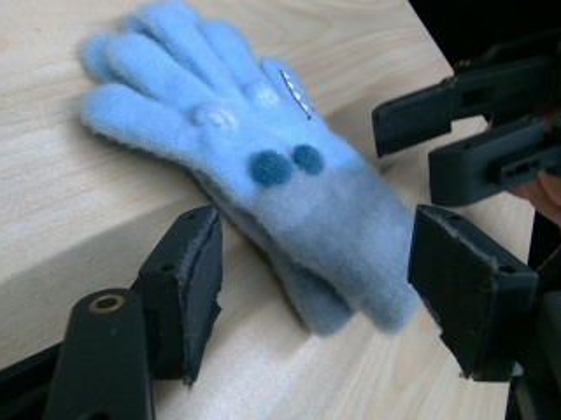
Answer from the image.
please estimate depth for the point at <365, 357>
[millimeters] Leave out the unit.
146
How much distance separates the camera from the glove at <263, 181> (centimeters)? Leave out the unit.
9.8
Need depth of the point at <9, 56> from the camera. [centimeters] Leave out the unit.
10.5
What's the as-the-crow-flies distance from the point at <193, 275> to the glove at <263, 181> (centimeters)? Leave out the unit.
3.5
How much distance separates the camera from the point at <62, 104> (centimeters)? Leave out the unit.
10.9
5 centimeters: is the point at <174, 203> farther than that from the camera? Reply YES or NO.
YES.
